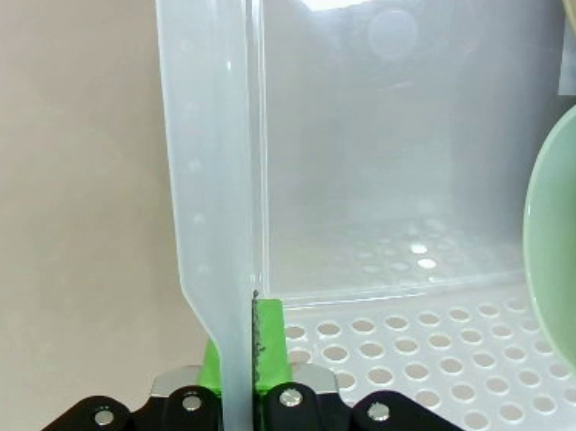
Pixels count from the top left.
<question>Assess if point (393, 319) is at a larger distance from the camera than point (486, 427).</question>
<answer>yep</answer>
<question>I'd like to know which is nearer the camera: point (541, 213) or point (367, 259).</question>
<answer>point (541, 213)</answer>
<question>Please tell me the depth of point (452, 115) as seen from the camera. In millimetres, please.</question>
<answer>199</answer>
<question>What's the spatial distance between point (367, 259) and point (393, 319) (millimetres)?</question>
<answer>26</answer>
<question>What is the depth value of point (2, 315) (millimetres)?</question>
<answer>222</answer>
<question>What's the camera depth reading for point (496, 189) (millimetres)?</question>
<answer>214</answer>
<question>Between point (541, 213) and point (486, 427), how far is it (millimetres)?</question>
<answer>77</answer>
